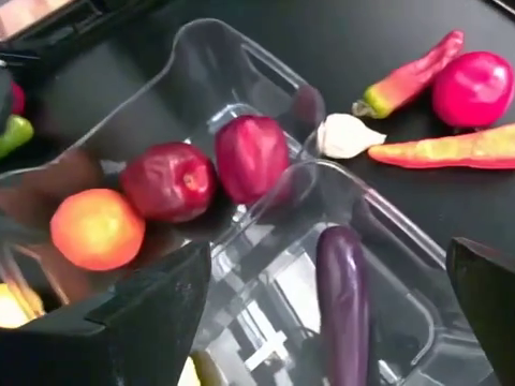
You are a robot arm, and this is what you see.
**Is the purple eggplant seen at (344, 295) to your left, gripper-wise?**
no

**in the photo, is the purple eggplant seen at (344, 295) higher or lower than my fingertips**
lower

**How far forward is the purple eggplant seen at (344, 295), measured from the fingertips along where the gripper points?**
13.8 cm

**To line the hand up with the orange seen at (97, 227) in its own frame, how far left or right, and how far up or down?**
18.9 cm to the left, 7.6 cm down

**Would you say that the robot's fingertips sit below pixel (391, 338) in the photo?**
no

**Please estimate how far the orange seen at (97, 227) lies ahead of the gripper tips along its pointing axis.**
17.3 cm

